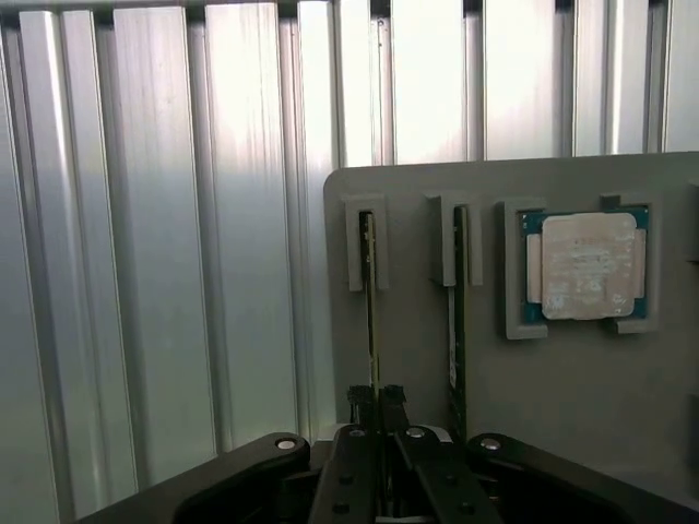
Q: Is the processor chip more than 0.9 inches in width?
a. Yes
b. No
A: a
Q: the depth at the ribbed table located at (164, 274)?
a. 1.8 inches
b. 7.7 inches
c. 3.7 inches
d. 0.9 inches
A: b
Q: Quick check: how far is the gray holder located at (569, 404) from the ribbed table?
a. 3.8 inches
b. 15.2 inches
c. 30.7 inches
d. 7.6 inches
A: d
